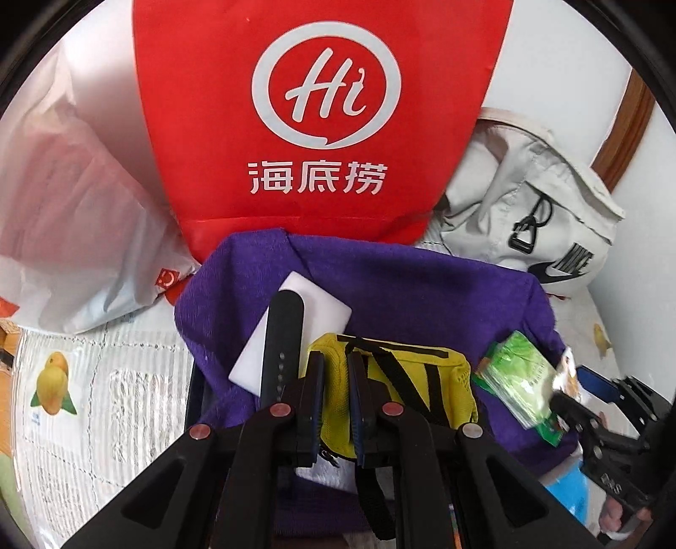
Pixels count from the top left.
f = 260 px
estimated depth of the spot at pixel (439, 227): 0.285 m
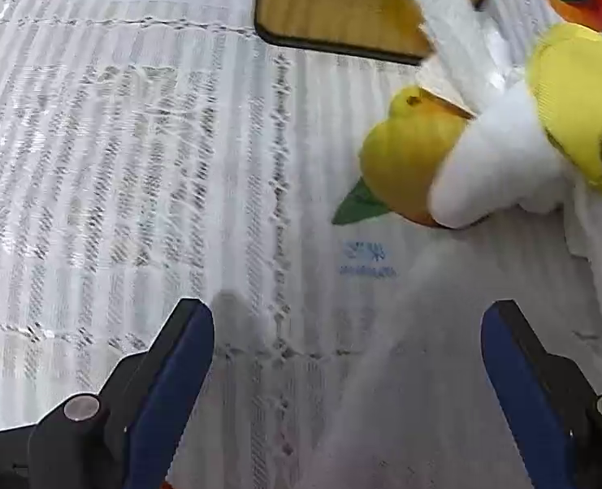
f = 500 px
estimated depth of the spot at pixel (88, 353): 0.128 m
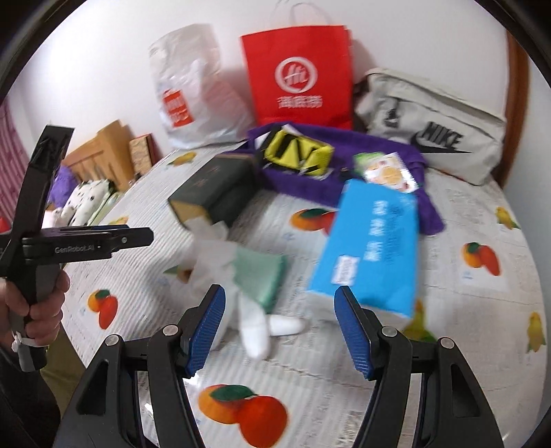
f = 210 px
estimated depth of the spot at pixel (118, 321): 0.201 m
